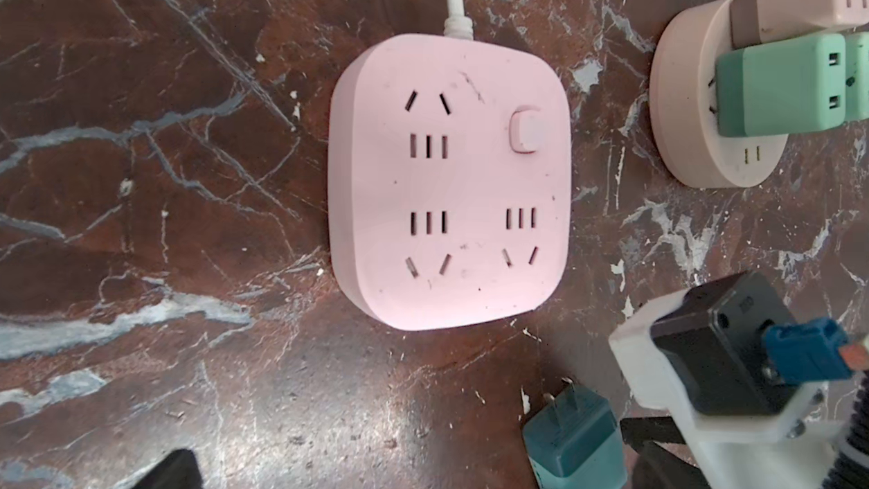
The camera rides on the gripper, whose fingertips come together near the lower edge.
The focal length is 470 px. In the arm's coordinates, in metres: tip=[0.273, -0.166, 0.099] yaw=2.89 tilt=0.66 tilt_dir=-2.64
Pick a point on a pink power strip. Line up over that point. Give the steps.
Pink power strip: at (448, 181)
Going straight down, the gripper lands at: (291, 353)
Gap right in the picture ≈ 0.048 m
Gap up in the picture ≈ 0.060 m
Picture right, in the arm's axes = (cos(yaw), sin(yaw)) = (cos(2.89), sin(2.89)) = (-0.969, 0.249)
Picture up, in the arm's axes = (-sin(yaw), cos(yaw)) = (-0.249, -0.969)
Move = gap right · picture right + gap up · picture up = 0.048 · (-0.969, 0.249) + 0.060 · (-0.249, -0.969) = (-0.061, -0.046) m
New position = tip + move = (0.273, -0.166) + (-0.061, -0.046) = (0.212, -0.212) m
Length of the move = √((-0.061)² + (-0.046)²) = 0.076 m
Lined up already (within 0.02 m)? 0.076 ≥ 0.02, so no
